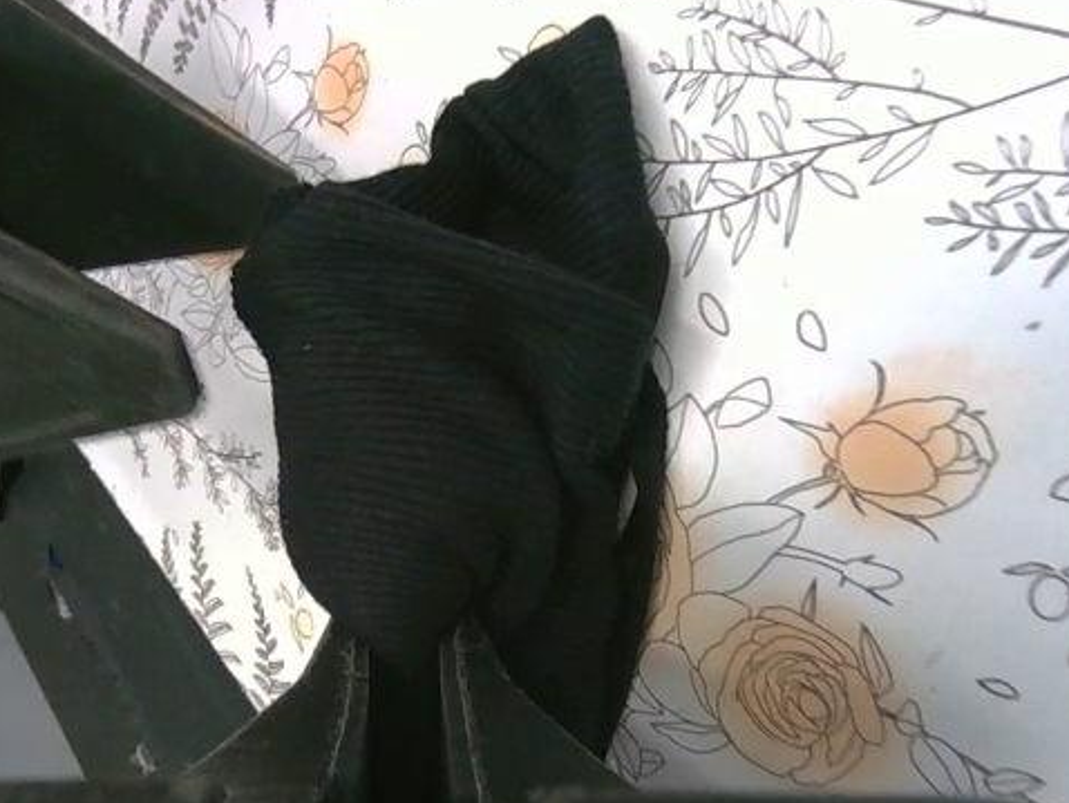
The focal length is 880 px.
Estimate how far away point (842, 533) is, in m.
0.12
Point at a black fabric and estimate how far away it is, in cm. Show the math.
Pixel: (448, 312)
Edge pixels: (279, 503), (663, 415)
Span in the image = sqrt((663 - 279)^2 + (503 - 415)^2) = 394 px
Actual span: about 6.3 cm
Distance = focal length * actual span / span in the image = 880 * 6.3 / 394 = 14.1 cm
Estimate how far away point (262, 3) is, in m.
0.21
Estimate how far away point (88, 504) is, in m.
0.32
